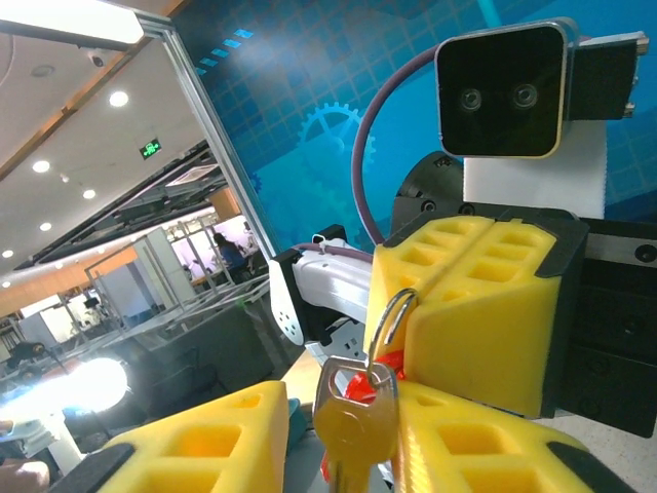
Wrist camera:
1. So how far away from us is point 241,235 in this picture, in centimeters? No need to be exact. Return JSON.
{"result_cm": 499}
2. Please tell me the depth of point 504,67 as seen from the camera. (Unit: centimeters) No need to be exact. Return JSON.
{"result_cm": 13}
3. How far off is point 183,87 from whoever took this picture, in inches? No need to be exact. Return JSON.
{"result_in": 32}
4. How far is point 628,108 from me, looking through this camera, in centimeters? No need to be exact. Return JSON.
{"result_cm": 13}
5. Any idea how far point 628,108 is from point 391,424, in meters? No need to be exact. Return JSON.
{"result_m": 0.12}
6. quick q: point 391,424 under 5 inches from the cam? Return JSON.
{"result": true}
